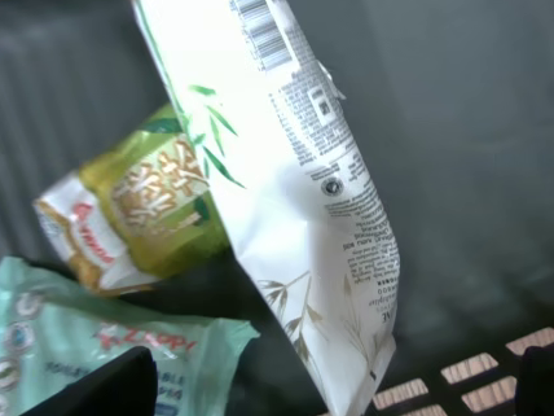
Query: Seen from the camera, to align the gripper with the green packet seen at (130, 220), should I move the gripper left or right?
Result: left
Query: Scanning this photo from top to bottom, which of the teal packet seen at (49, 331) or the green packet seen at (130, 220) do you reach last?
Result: the teal packet
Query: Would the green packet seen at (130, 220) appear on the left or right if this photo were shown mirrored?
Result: right
